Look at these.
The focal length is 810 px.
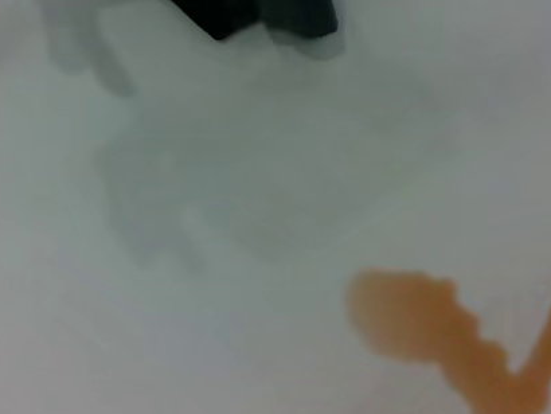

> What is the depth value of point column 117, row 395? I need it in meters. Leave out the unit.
0.263
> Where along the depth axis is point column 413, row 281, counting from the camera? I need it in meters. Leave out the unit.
0.284
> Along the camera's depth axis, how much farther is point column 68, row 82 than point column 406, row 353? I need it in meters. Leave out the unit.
0.049
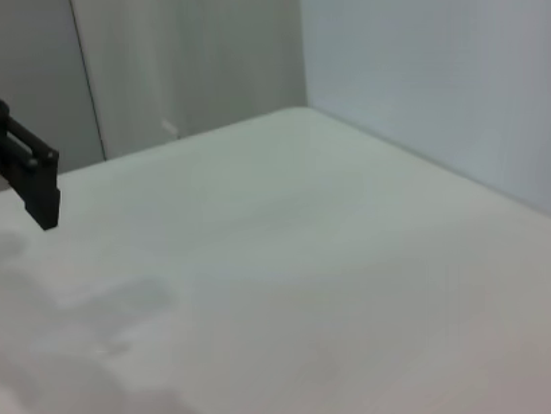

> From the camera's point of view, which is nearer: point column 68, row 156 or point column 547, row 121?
point column 547, row 121
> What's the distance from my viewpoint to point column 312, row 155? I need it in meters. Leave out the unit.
0.773
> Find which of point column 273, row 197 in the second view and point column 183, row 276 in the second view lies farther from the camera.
point column 273, row 197 in the second view
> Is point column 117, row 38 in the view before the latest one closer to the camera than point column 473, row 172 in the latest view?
Yes
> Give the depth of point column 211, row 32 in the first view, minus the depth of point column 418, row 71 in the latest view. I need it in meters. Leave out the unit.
-0.382
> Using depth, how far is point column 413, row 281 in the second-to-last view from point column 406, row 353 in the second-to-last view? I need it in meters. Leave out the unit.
0.026
